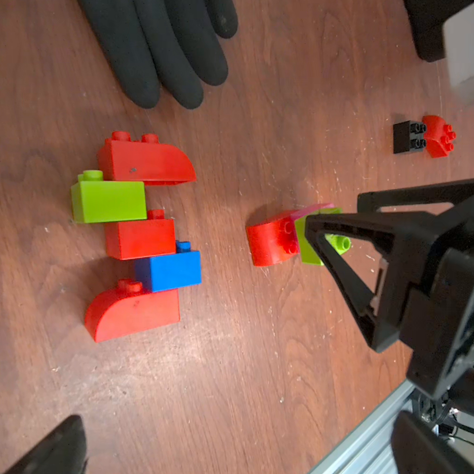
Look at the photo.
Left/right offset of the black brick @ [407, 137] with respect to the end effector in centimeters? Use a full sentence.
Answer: The off-center distance of the black brick @ [407, 137] from the gripper centerline is 19.1 cm to the right.
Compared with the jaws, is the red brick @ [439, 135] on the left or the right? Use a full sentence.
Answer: Compared with the jaws, the red brick @ [439, 135] is off to the right.
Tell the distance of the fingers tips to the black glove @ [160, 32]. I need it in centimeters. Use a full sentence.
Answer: The distance separating the black glove @ [160, 32] from the fingertips is 18.9 cm.
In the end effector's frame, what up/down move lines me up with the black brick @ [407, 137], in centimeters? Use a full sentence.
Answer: The up/down move of the end effector in its own frame that lines it up with the black brick @ [407, 137] is 2.9 cm up.
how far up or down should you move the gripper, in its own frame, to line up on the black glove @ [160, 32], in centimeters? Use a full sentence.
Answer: The TCP, moving up or down in the gripper's frame to center on the black glove @ [160, 32], needs to go 10.9 cm up.
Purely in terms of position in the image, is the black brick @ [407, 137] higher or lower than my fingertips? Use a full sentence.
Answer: The black brick @ [407, 137] is higher in the image.
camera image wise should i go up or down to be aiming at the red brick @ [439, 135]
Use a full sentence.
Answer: To line up on the red brick @ [439, 135], the camera view shows the gripper should go up.
